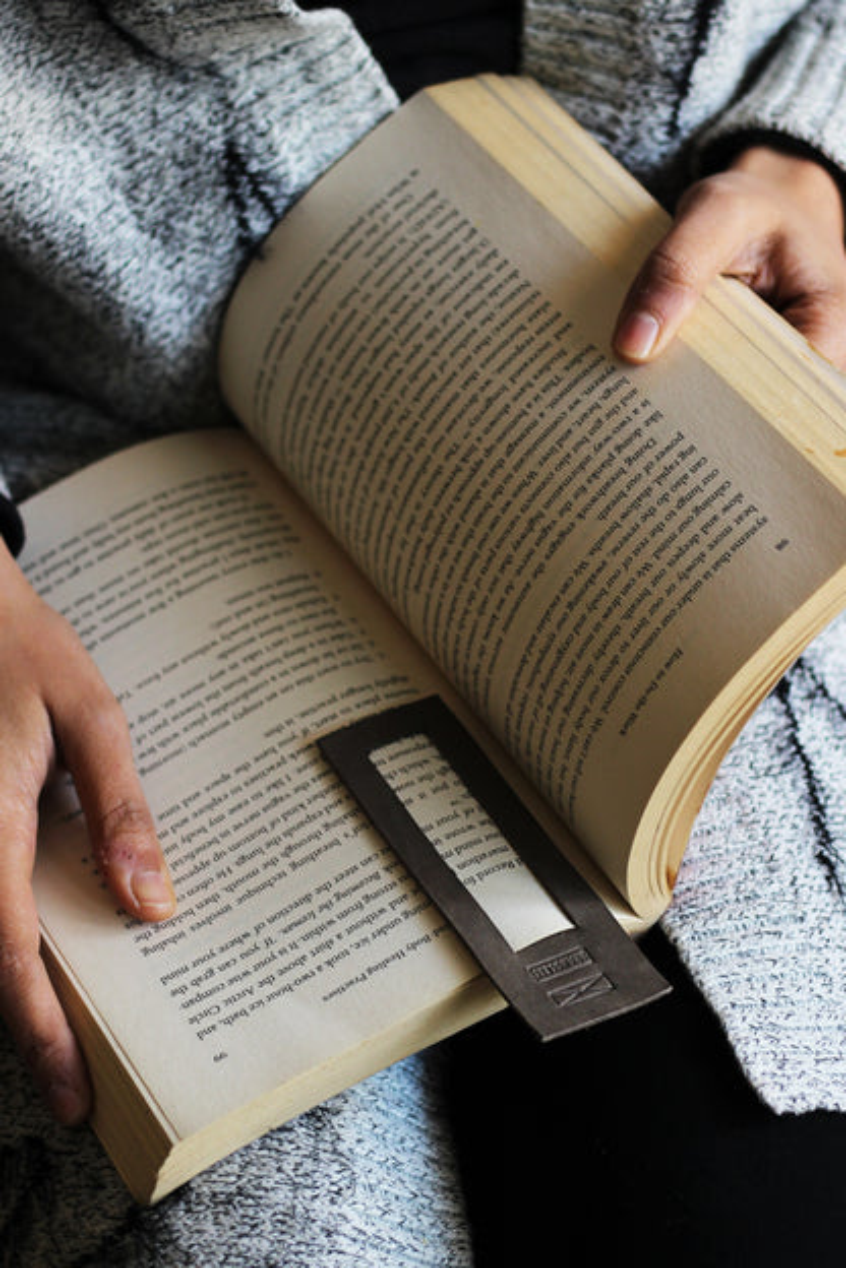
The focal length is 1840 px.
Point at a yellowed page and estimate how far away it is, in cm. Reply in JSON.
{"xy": [238, 785], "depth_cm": 52.2}
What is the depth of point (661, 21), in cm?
59.2
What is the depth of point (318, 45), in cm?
56.1
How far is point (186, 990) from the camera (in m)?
0.484
